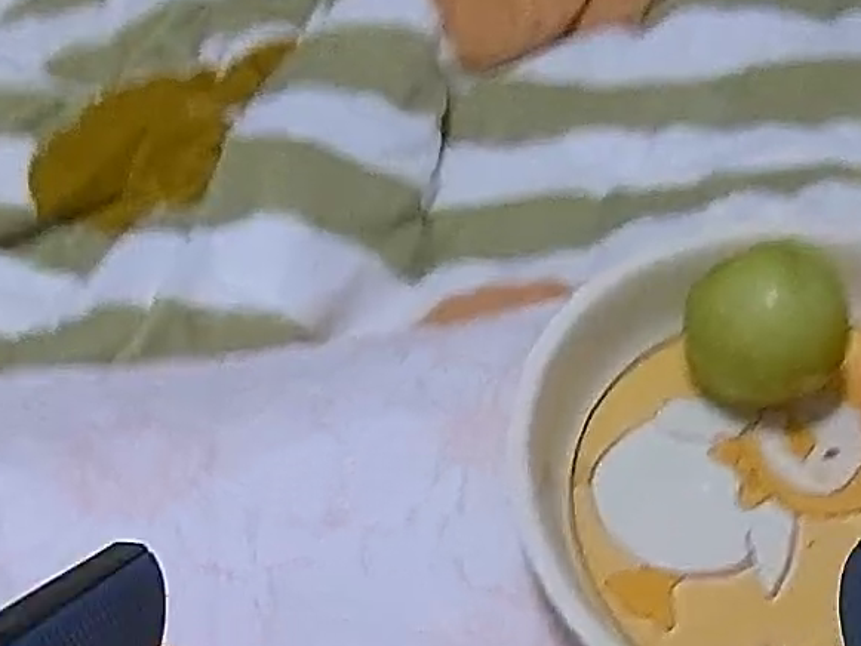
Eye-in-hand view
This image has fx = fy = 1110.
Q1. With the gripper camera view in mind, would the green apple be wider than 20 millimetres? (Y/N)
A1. Y

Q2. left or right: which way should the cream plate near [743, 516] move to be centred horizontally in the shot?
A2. left

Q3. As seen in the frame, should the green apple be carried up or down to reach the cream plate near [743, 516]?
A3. down

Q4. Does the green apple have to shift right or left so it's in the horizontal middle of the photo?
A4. left

